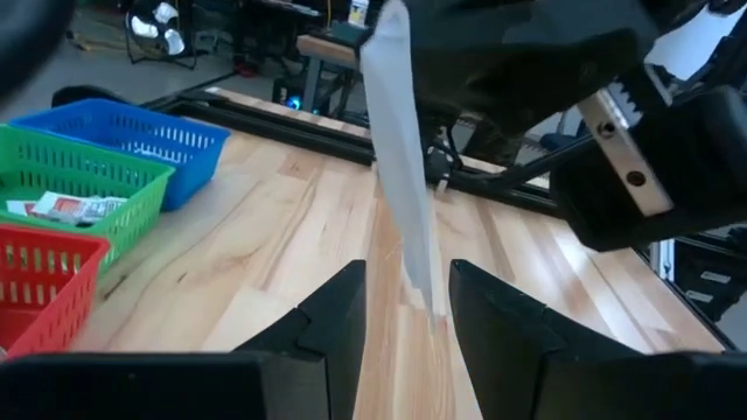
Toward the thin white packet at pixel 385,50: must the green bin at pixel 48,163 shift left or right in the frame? Right.
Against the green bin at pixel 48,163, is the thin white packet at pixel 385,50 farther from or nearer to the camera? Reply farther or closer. Closer.
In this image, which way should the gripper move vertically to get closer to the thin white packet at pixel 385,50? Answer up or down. Up.
